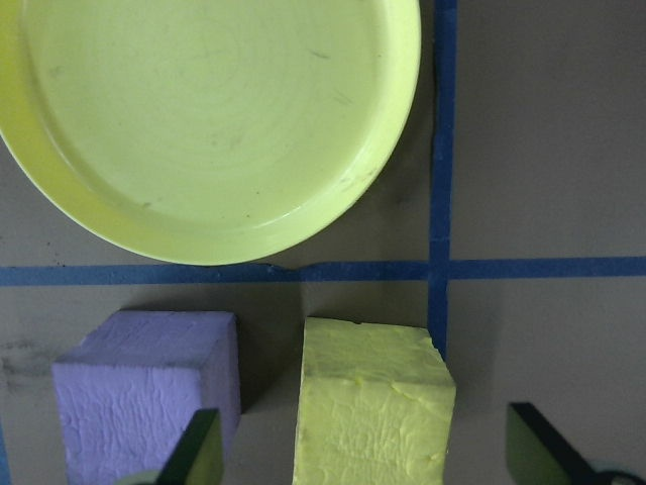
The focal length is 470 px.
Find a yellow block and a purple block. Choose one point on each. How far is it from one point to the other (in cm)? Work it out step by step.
Yellow block: pixel (370, 399), depth: about 17.9 cm
Purple block: pixel (146, 395), depth: about 18.0 cm
Offset across the image: about 8.6 cm
Depth offset = 18.0 - 17.9 = 0.1 cm
Distance = sqrt(offset across the image^2 + depth offset^2) = sqrt(8.6^2 + 0.1^2) = 8.6 cm
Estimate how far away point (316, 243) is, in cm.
22.6
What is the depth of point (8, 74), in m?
0.20
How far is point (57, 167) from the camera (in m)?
0.21
